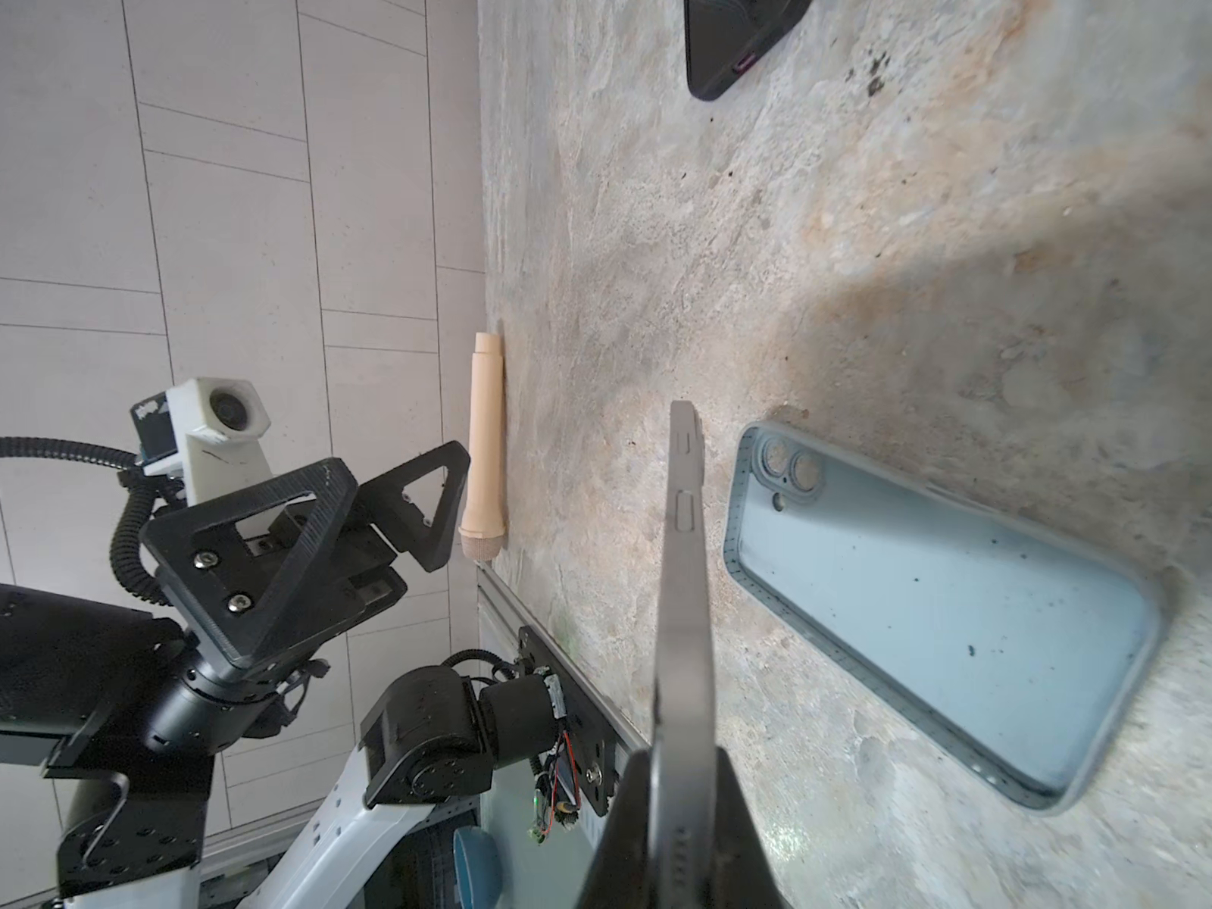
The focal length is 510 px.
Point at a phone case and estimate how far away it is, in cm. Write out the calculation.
Position in the image: (940, 622)
Opposite edges: (873, 691), (970, 500)
Size in pixels = sqrt((970 - 873)**2 + (691 - 500)**2) = 214 px
Real size ~ 7.6 cm
Distance from the camera = focal length * real size / size in pixels = 510 * 7.6 / 214 = 18.1 cm
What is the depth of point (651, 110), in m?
0.291
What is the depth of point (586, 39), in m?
0.350
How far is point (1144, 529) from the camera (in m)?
0.126
